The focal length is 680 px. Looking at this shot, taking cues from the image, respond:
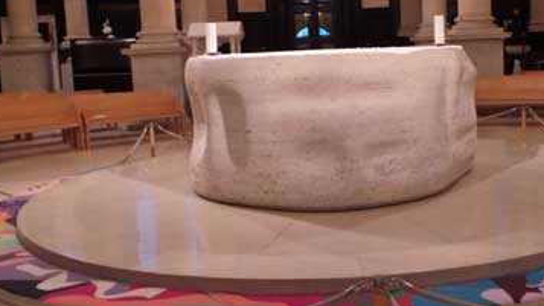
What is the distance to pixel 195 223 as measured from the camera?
5.32 meters

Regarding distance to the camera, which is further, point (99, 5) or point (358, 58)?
point (99, 5)

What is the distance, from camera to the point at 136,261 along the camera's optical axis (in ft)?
14.9

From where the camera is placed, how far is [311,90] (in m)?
5.19

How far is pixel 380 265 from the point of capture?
13.5 feet

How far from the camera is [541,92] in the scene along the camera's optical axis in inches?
432

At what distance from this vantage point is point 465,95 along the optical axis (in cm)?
600

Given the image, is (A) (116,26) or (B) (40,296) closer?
(B) (40,296)

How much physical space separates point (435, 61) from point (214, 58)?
5.83 ft

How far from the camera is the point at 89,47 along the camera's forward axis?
17.3m

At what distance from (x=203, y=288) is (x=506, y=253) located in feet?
6.12

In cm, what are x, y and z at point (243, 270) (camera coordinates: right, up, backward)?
(-17, -70, -419)

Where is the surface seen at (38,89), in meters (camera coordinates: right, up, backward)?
(-5.44, 1.53, -16.76)

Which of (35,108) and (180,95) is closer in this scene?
(35,108)

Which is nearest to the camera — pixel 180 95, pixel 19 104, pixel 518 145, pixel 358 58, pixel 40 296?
pixel 40 296

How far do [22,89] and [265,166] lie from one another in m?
12.9

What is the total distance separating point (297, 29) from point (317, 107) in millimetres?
17515

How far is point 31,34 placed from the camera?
55.2ft

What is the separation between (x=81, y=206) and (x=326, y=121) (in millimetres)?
2392

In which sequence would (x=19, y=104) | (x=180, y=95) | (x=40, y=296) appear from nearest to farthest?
(x=40, y=296) → (x=19, y=104) → (x=180, y=95)

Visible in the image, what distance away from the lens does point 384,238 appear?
465 centimetres

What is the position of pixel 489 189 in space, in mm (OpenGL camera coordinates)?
(1888, -322, -5763)

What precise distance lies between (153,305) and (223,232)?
3.60 feet
